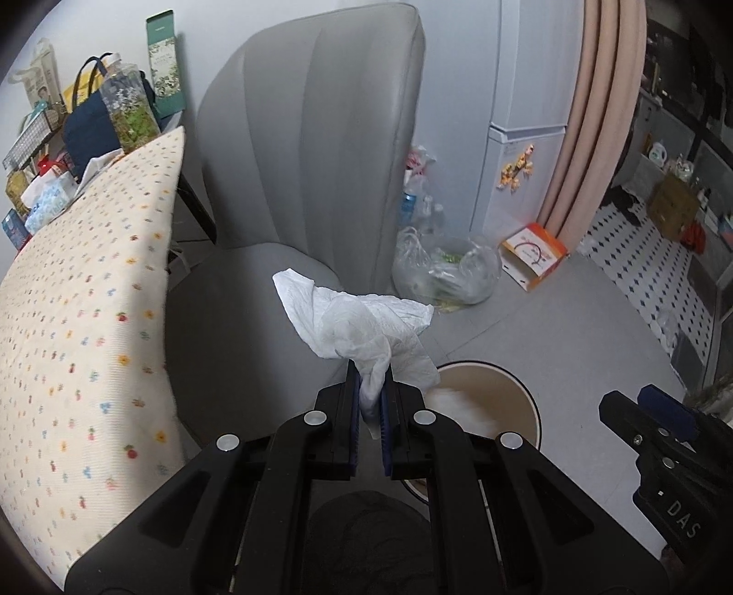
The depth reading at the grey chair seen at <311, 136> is 38 cm.
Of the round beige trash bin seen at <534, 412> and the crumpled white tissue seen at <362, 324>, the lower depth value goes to the crumpled white tissue.
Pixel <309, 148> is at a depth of 40 cm.
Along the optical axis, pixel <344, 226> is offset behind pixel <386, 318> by 25 cm.
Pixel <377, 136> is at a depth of 24 cm.
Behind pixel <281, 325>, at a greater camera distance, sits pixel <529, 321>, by 44 cm.
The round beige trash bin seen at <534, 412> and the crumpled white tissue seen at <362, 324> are 40 cm apart.
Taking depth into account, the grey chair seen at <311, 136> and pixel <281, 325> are 31 cm apart.
